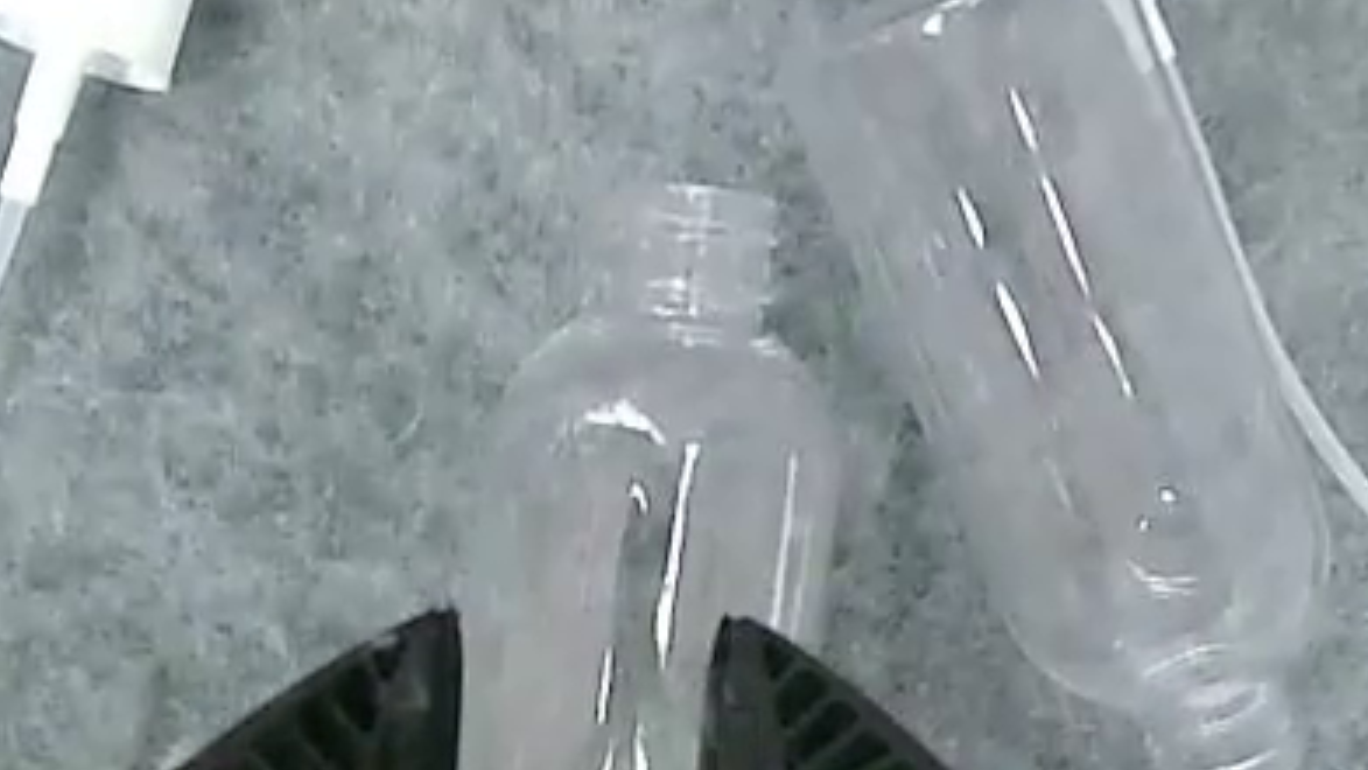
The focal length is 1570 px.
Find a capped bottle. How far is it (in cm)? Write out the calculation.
Position in the image: (1054, 313)
Opposite edges: (936, 447), (1264, 315)
Apparent size = √((1264 − 936)² + (447 − 315)²) = 354 px
Real size ≈ 5.2 cm
Distance from the camera = focal length × real size / apparent size = 1570 × 5.2 / 354 = 23.1 cm
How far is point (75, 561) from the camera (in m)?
0.19
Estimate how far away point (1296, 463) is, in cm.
22.7
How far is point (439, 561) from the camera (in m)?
0.20
